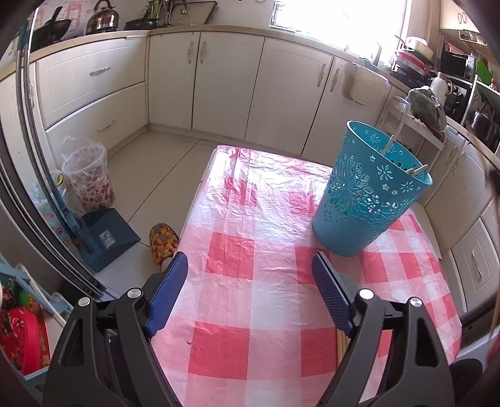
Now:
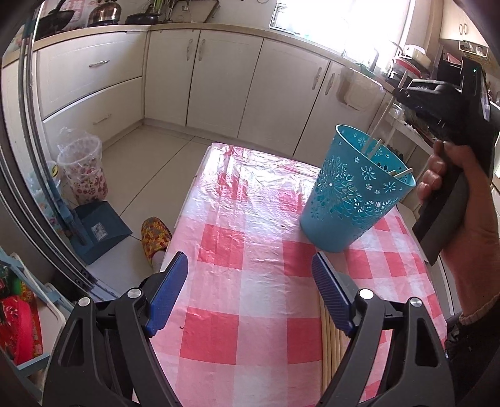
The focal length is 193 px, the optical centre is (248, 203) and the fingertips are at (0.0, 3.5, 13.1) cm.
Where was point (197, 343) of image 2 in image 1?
[207, 359]
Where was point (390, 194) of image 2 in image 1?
[407, 194]
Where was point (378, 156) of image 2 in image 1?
[392, 152]
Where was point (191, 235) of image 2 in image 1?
[198, 244]
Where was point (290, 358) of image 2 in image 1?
[304, 370]
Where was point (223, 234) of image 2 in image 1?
[232, 242]
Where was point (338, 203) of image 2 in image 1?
[353, 205]
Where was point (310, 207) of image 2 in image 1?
[322, 210]
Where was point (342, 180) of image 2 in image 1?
[356, 180]
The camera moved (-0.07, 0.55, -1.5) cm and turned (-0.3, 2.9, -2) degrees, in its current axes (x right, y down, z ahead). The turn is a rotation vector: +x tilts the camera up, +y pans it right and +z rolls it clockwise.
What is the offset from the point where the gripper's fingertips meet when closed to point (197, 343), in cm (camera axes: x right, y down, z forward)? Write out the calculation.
In image 1: (207, 359)
Lens distortion: too large to triangulate
Depth by eye ≈ 14.3 cm
Right of the camera ≈ -4.8 cm
Down from the camera ≈ 13.3 cm
From the fingertips = (right, down, depth) − fingertips = (-4.8, 13.3, 14.3) − (0.0, 3.5, 13.1) = (-4.8, 9.8, 1.2) cm
If I closed now, would that point be between the fingertips? no
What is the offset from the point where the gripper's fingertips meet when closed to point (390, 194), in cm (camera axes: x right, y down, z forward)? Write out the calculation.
In image 1: (407, 194)
Lens distortion: too large to triangulate
Depth by eye ≈ 17.0 cm
Right of the camera ≈ 15.6 cm
Down from the camera ≈ -1.0 cm
From the fingertips = (right, down, depth) − fingertips = (15.6, -1.0, 17.0) − (0.0, 3.5, 13.1) = (15.6, -4.5, 3.9) cm
If I closed now, would that point be between the fingertips? no
